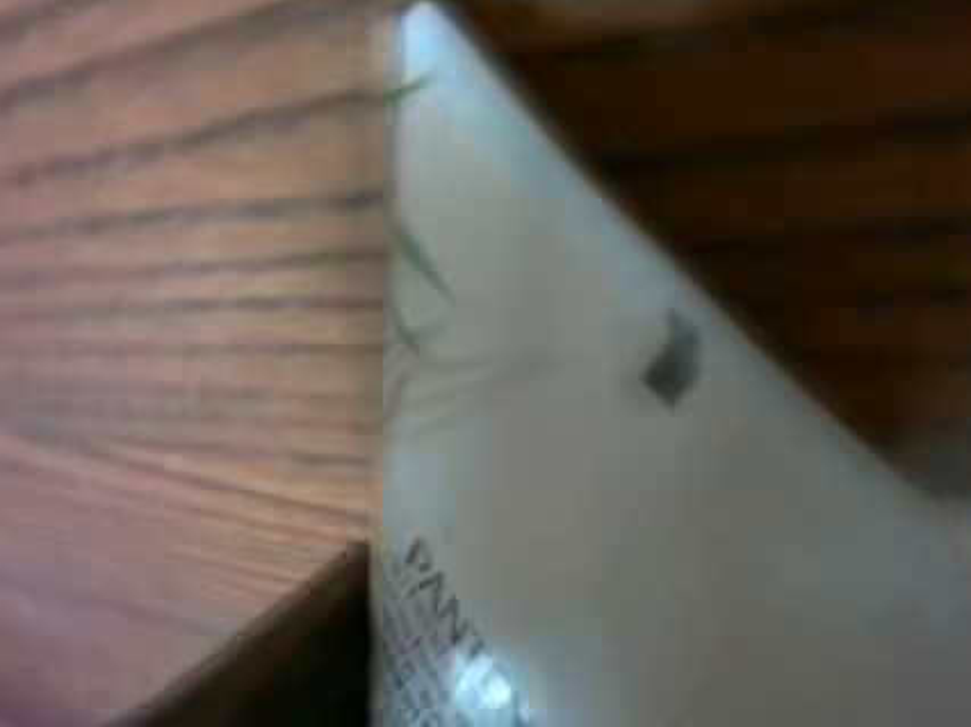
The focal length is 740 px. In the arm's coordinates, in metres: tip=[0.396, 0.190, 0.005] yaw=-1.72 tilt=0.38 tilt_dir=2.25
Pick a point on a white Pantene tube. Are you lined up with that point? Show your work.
White Pantene tube: pixel (664, 564)
Where the gripper would land: (615, 513)
Gap right in the image ≈ 0.011 m
Gap up in the image ≈ 0.037 m, ignoring height (the point only appears below the landing spot because of the viewpoint)
Image right, in the arm's axes = (cos(yaw), sin(yaw)) = (cos(-1.72), sin(-1.72)) = (-0.149, -0.989)
Image up, in the arm's axes = (-sin(yaw), cos(yaw)) = (0.989, -0.149)
Move = gap right * image right + gap up * image up = 0.011 * (-0.149, -0.989) + 0.037 * (0.989, -0.149) = (0.035, -0.016) m
New position = tip + move = (0.396, 0.190) + (0.035, -0.016) = (0.431, 0.174) m
Length of the move = sqrt(0.035^2 + (-0.016)^2) = 0.038 m
Lined up (within 0.02 m)? 0.038 >= 0.02, so no
